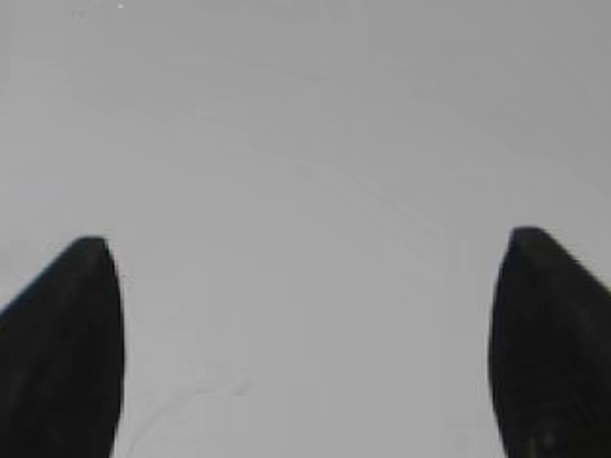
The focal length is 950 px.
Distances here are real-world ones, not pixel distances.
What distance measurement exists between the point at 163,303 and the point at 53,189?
0.218 feet

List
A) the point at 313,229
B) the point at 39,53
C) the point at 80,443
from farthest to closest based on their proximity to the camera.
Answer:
1. the point at 39,53
2. the point at 313,229
3. the point at 80,443

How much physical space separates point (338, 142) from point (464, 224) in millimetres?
61

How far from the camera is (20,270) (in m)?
0.352

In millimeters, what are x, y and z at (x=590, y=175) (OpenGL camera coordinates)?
(116, 22, -385)

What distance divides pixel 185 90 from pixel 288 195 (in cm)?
6.7

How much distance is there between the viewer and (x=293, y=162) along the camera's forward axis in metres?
0.382

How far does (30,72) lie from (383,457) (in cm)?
21.2

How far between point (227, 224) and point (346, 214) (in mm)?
46

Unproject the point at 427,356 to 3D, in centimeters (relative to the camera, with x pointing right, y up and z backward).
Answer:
(4.3, -4.4, -34.2)

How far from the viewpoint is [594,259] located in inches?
14.36

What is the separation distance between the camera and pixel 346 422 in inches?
12.96

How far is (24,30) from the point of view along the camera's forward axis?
411 mm

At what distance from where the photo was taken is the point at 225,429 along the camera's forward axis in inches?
12.82

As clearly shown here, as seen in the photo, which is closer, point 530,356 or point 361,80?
point 530,356

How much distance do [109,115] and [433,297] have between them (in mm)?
150

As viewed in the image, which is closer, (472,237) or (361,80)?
(472,237)

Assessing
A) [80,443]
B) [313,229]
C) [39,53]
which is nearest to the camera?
[80,443]

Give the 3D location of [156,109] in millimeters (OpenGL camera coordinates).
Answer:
(-62, 49, -392)

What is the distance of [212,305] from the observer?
1.142 feet

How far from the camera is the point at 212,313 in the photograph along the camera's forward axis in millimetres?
347

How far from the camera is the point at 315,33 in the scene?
41.7cm
